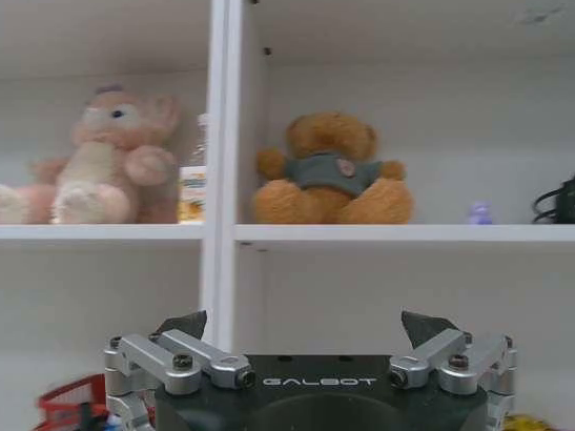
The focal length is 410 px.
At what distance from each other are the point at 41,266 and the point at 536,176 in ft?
2.927

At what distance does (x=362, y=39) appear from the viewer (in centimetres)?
67.4

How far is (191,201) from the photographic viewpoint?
20.77 inches

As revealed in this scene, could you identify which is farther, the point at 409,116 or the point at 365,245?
the point at 409,116

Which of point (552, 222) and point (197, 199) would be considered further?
point (552, 222)

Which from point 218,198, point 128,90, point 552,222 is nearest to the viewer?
point 218,198

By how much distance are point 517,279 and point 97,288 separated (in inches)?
28.52

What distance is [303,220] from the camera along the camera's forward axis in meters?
0.508

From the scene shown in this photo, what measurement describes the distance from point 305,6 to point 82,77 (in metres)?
0.470

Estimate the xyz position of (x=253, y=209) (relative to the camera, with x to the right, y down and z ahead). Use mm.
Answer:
(-42, -7, 511)

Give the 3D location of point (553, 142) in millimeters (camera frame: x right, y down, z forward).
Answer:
(450, -124, 695)

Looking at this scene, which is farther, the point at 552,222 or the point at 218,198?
the point at 552,222

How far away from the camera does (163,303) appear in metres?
0.721

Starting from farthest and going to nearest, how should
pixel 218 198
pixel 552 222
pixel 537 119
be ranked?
pixel 537 119 → pixel 552 222 → pixel 218 198

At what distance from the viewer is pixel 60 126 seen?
0.786 metres

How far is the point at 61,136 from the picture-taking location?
0.783m

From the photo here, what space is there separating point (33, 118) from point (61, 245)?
33.8 cm

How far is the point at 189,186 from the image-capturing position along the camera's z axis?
531mm

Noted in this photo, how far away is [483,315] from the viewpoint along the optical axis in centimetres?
66.5

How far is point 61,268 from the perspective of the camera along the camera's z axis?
0.747 metres

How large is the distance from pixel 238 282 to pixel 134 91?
0.485 metres

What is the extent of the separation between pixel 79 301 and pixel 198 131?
1.236 ft

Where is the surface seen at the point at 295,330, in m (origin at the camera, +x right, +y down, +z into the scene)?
(0.014, 0.196, 0.694)
